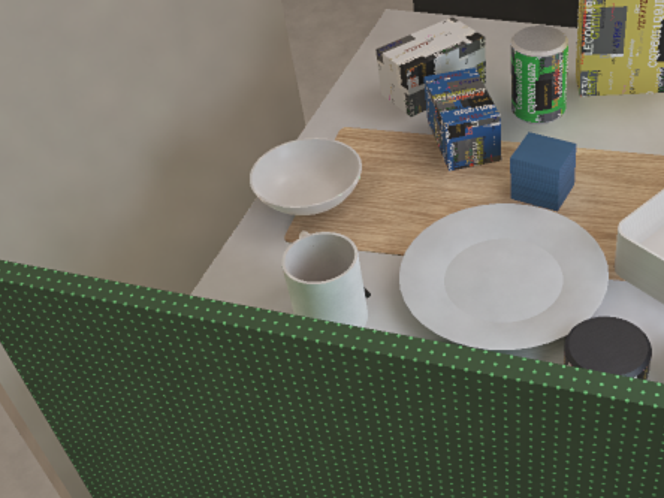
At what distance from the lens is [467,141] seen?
1126 millimetres

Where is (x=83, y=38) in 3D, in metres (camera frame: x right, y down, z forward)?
(-0.288, -0.247, 1.128)

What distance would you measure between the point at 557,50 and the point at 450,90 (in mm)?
143

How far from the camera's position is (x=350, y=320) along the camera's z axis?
95.5 cm

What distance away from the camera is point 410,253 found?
3.376 feet

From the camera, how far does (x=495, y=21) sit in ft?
4.646

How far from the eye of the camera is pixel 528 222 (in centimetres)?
104.5

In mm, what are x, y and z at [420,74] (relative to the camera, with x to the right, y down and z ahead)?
(118, -233, 1220)

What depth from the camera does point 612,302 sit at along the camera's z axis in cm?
95.2

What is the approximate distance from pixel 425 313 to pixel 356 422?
283 millimetres

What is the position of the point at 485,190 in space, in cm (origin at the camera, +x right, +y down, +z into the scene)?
(18.8, -7.2, 111.6)

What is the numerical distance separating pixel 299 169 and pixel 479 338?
372 millimetres

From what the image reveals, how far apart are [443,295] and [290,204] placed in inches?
9.92

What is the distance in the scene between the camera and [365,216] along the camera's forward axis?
3.646 feet

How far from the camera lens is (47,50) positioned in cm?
107.6

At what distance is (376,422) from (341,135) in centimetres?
62.3

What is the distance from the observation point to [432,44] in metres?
1.245

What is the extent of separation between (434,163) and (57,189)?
45.2 centimetres
